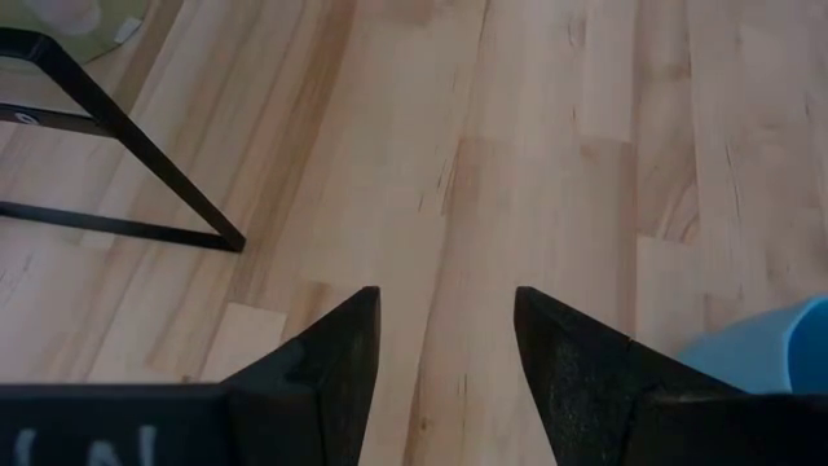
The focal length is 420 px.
Pulling a string tight with the dark metal frame bar at (27, 45) as the anchor and the blue mug at (766, 355) as the far end, which way does it stretch in the image, left or right?
A: left
B: right
Answer: B: right
Suppose a check flags an error unless the dark metal frame bar at (27, 45) sits left of the gripper from the camera's view. Would the check pass?
A: no
B: yes
Answer: B: yes
Which gripper side, right or left, should face the blue mug at (766, 355) for a sideways push, as the camera sees it?
A: right
B: left
Answer: A: right
A scan reads the image's pixels row by row starting from the bottom. Which does it reach first, the dark metal frame bar at (27, 45) or the blue mug at (766, 355)?
A: the dark metal frame bar
B: the blue mug
Answer: B: the blue mug
